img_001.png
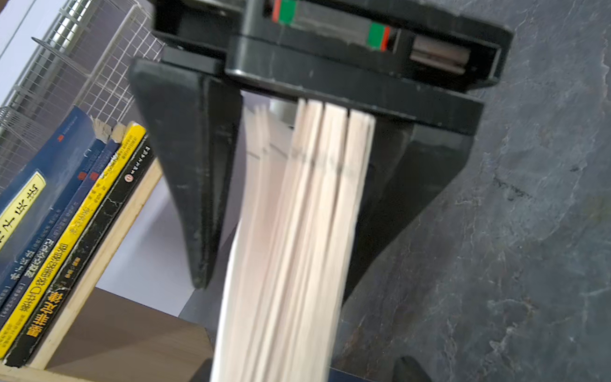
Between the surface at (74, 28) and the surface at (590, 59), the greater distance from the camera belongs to the surface at (74, 28).
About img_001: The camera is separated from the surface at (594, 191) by 20.4 cm.
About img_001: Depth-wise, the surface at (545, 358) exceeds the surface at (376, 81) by 10.3 cm.
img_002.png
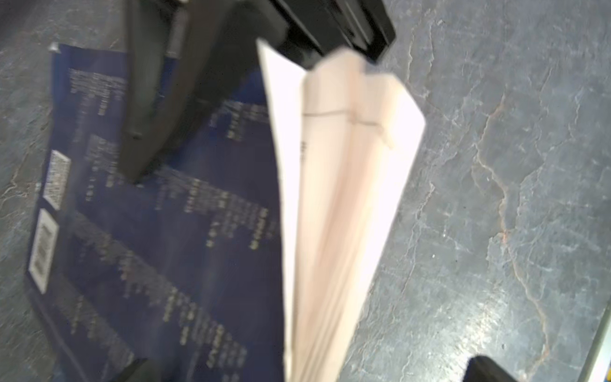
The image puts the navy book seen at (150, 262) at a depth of 11.0 cm.
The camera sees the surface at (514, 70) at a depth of 32.0 cm.
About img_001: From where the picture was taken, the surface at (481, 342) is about 21.0 cm away.
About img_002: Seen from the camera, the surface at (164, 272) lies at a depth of 10.6 cm.
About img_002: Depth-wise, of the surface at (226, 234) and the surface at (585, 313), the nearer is the surface at (226, 234).
